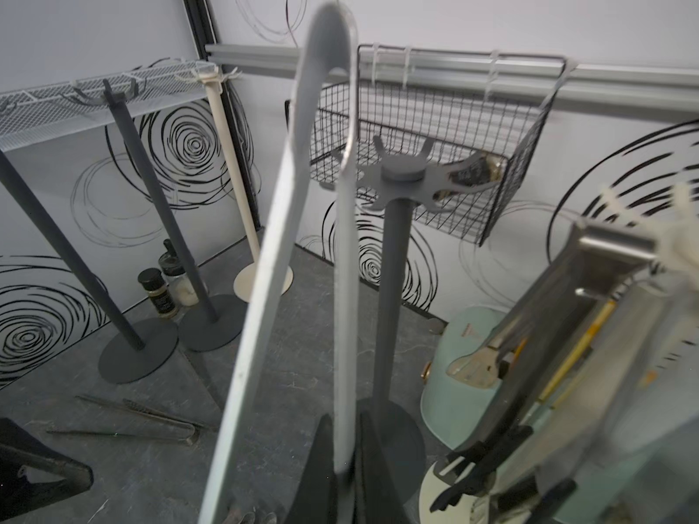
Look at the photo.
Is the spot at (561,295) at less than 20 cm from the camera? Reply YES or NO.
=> YES
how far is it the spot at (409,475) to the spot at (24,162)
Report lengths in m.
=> around 0.782 m
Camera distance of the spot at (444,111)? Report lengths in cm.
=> around 41.3 cm
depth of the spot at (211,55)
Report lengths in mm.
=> around 627 mm
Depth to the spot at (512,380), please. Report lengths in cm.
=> around 17.2 cm
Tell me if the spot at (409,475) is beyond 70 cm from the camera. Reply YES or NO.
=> NO
